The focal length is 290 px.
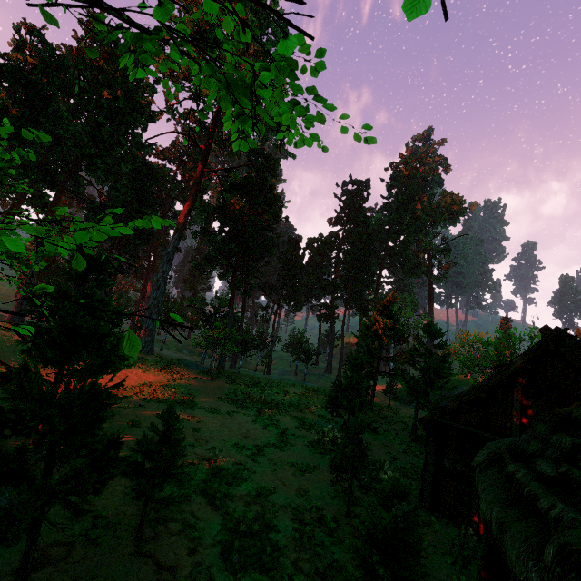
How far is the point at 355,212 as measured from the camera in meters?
54.3

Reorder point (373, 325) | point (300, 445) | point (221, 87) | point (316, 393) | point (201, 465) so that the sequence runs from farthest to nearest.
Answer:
point (316, 393) → point (373, 325) → point (300, 445) → point (201, 465) → point (221, 87)

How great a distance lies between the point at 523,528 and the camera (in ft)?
15.5

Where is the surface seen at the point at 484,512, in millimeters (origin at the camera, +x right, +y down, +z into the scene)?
(4126, 4725, 6184)

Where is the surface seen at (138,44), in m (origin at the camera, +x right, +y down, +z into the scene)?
(-2.79, -4.51, 5.34)

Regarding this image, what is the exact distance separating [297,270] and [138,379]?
101ft

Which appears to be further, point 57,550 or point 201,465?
point 201,465

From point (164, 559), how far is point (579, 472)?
977 centimetres

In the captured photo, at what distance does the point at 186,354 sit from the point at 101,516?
41.2m

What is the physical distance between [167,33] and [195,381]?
25280 millimetres

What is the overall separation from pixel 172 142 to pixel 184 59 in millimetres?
55322

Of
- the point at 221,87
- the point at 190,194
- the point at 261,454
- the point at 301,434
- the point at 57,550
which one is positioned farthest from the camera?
the point at 190,194

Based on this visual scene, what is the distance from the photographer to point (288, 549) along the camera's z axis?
9078mm

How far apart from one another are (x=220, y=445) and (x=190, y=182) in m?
47.2

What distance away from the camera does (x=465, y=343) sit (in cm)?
4472

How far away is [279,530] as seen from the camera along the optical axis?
32.2 ft

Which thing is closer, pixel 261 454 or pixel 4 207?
pixel 261 454

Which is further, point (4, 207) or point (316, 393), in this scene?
point (4, 207)

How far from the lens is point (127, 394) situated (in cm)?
2136

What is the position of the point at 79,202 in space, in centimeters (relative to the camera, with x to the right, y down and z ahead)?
(-3785, -1571, 5209)

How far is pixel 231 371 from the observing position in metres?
37.8

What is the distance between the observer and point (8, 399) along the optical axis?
5363 mm

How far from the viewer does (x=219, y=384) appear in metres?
26.8
